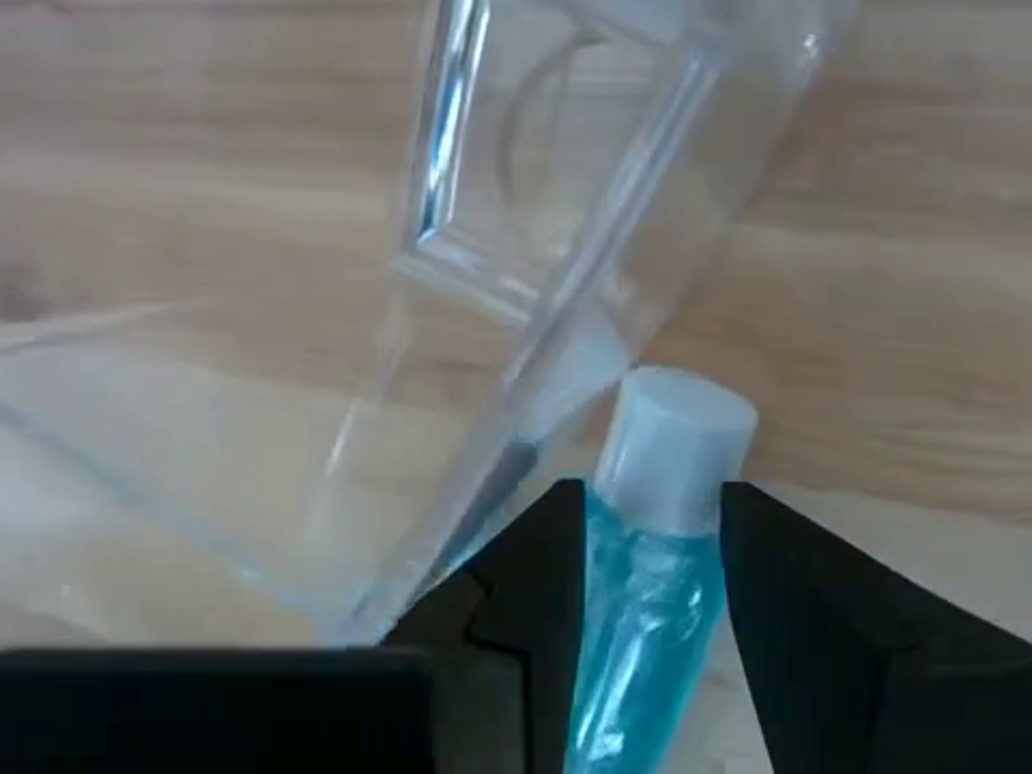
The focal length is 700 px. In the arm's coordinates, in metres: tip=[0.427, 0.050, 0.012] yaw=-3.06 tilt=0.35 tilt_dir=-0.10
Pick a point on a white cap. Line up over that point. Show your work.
White cap: pixel (684, 422)
Spot straight below the gripper: (675, 471)
Offset right in the picture ≈ 0.001 m
Offset up in the picture ≈ 0.010 m
Picture right, in the arm's axes = (cos(yaw), sin(yaw)) = (cos(-3.06), sin(-3.06)) = (-0.997, -0.082)
Picture up, in the arm's axes = (-sin(yaw), cos(yaw)) = (0.082, -0.997)
Move = offset right × picture right + offset up × picture up = 0.001 × (-0.997, -0.082) + 0.010 × (0.082, -0.997) = (0.000, -0.010) m
Goal = tip + move = (0.427, 0.050) + (0.000, -0.010) = (0.427, 0.040) m
Length of the move = √(0.000² + (-0.010)²) = 0.010 m
Lined up to begin with (within 0.02 m)? 0.010 < 0.02, so yes
